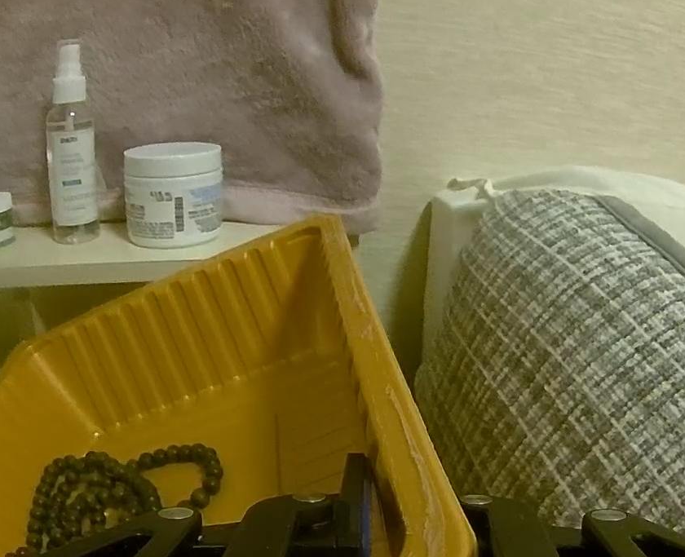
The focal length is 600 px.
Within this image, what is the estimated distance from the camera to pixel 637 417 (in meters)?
0.20

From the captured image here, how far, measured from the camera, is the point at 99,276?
337 mm

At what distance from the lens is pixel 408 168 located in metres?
0.47

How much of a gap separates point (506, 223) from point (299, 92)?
164 mm

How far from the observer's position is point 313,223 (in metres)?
0.33

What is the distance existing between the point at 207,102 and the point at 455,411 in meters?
0.25

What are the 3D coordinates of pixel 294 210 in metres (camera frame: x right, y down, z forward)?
(-0.033, -0.046, 0.414)

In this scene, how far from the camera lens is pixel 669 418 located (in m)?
0.20

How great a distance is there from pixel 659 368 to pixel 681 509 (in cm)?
5.8

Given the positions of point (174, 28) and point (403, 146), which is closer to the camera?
point (174, 28)

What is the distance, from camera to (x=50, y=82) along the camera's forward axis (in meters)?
0.36

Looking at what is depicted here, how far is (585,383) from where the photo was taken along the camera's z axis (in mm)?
229

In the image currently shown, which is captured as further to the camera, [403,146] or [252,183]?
[403,146]

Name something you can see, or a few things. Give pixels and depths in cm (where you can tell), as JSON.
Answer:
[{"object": "gold plastic tray", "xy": [195, 382], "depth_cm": 33.5}, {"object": "dark bead necklace", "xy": [105, 488]}, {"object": "grey woven pillow", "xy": [676, 398], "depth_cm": 19.9}]

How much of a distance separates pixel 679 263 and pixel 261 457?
0.687ft

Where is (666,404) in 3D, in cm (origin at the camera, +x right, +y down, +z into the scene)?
(12.0, 4.5, 20.0)

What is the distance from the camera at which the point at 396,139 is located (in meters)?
0.46

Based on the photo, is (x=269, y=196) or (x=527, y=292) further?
(x=269, y=196)
